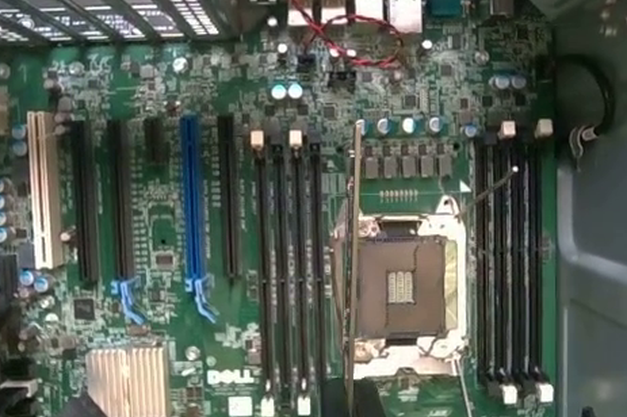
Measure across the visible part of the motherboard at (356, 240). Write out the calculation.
Actual size ≈ 30.9 cm
Opposite edges: (19, 280), (554, 218)
Size in pixels = √((554 − 19)² + (280 − 218)²) = 539 px
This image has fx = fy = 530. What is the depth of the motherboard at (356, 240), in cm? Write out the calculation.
Distance = focal length × actual size / size in pixels = 530 × 30.9 / 539 = 30.4 cm
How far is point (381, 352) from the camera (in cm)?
30.7
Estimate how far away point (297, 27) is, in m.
0.292
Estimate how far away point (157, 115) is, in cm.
30.4
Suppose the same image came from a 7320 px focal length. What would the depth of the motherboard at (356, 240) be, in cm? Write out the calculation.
Distance = focal length × actual size / size in pixels = 7320 × 30.9 / 539 = 419.6 cm
